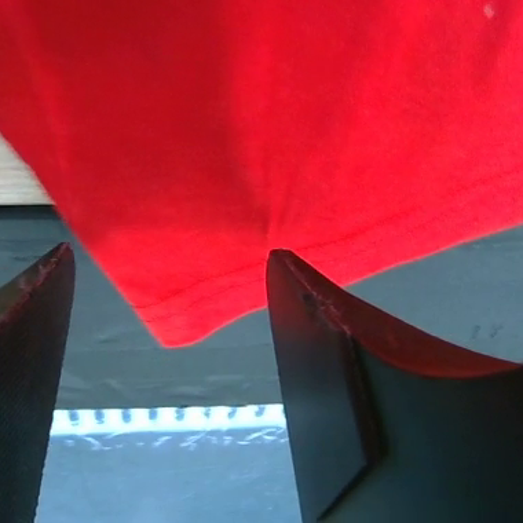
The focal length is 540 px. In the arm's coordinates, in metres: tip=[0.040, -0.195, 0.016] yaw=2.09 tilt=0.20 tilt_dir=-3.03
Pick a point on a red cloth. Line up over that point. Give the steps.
Red cloth: at (354, 65)
Where the gripper would land: (171, 238)
Error right in the picture ~ 0.043 m
Error up in the picture ~ 0.054 m
Picture right, in the arm's axes = (cos(yaw), sin(yaw)) = (cos(2.09), sin(2.09)) = (-0.496, 0.868)
Picture up, in the arm's axes = (-sin(yaw), cos(yaw)) = (-0.868, -0.496)
Move = error right * picture right + error up * picture up = 0.043 * (-0.496, 0.868) + 0.054 * (-0.868, -0.496) = (-0.068, 0.011) m
New position = tip + move = (0.040, -0.195) + (-0.068, 0.011) = (-0.028, -0.184) m
Distance to move = sqrt((-0.068)**2 + 0.011**2) = 0.069 m
Already lined up (within 0.02 m)? 0.069 >= 0.02, so no
